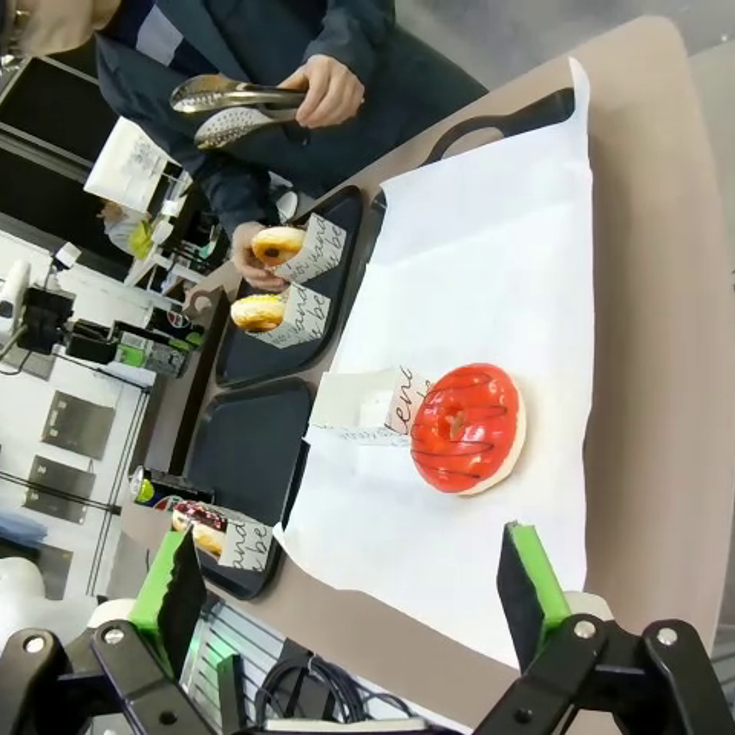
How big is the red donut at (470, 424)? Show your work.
Physical span ≈ 8.8 cm
Edge pixels: (467, 366), (467, 493)
Span in pixels = 493 - 366 = 127 px
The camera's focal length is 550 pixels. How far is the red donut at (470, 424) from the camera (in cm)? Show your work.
Depth = focal length × physical span / span in pixels = 550 × 8.8 / 127 = 38.1 cm
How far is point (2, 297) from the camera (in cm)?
59.2
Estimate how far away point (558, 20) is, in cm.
167.5
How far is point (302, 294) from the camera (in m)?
0.64
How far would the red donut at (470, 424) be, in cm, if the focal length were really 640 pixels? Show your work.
Depth = focal length × physical span / span in pixels = 640 × 8.8 / 127 = 44.3 cm
